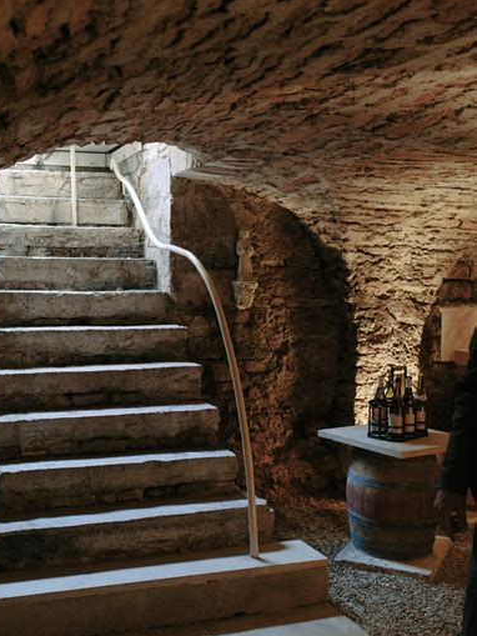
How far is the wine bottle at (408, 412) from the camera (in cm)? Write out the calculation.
Edge pixels: (408, 376), (409, 439)
Actual size ~ 33.2 cm
Size in the image = sqrt((409 - 408)**2 + (439 - 376)**2) = 63 px
Focal length ~ 730 px
Depth = focal length * actual size / size in the image = 730 * 33.2 / 63 = 384.7 cm
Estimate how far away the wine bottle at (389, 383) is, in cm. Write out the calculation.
Edge pixels: (389, 366), (389, 404)
Actual size ~ 22.3 cm
Size in the image = 404 - 366 = 38 px
Depth = focal length * actual size / size in the image = 730 * 22.3 / 38 = 428.4 cm
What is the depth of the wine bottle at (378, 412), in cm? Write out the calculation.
Edge pixels: (380, 377), (380, 439)
Actual size ~ 33.8 cm
Size in the image = 439 - 377 = 62 px
Depth = focal length * actual size / size in the image = 730 * 33.8 / 62 = 398.0 cm
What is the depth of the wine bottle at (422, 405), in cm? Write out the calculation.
Edge pixels: (420, 373), (422, 437)
Actual size ~ 34.5 cm
Size in the image = sqrt((422 - 420)**2 + (437 - 373)**2) = 64 px
Depth = focal length * actual size / size in the image = 730 * 34.5 / 64 = 393.5 cm
